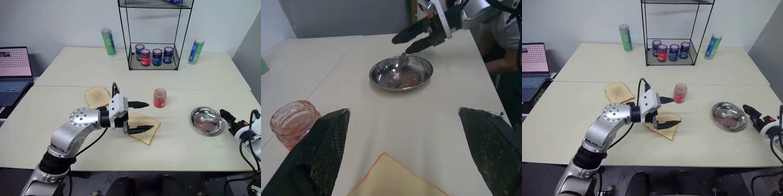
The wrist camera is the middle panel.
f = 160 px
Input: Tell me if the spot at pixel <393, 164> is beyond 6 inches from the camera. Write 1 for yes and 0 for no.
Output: 1
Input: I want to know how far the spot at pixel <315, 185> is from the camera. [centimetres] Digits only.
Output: 5.9
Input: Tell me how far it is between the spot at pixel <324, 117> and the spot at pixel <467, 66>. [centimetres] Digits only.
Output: 37.2
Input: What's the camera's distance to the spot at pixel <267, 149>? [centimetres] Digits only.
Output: 25.9
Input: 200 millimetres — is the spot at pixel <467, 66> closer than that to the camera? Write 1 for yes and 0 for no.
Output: 0
